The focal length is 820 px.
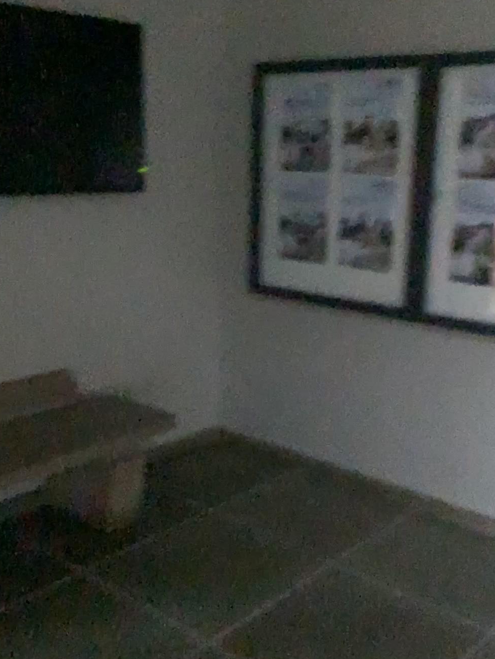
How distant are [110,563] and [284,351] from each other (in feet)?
4.81

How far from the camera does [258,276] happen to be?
4.22 m

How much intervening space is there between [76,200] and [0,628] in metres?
1.76

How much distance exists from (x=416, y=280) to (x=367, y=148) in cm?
64

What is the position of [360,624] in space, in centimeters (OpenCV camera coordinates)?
(39, 102, 283)

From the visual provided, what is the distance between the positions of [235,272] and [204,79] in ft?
3.29

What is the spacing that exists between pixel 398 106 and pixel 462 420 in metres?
1.40

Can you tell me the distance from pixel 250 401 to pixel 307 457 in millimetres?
460

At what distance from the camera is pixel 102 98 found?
3511 mm

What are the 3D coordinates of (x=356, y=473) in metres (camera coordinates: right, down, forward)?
(0.54, 0.71, 4.00)

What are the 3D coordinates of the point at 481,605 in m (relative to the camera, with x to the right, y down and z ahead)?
(0.85, 1.00, 2.95)

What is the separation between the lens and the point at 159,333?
4.11 meters

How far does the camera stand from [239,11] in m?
4.03

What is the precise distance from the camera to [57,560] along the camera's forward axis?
3216 mm

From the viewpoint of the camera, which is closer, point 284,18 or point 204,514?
point 204,514

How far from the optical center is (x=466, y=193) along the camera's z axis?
3.36m

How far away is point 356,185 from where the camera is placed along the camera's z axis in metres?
3.74

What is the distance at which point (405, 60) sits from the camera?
3.45 m

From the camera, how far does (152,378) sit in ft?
13.5
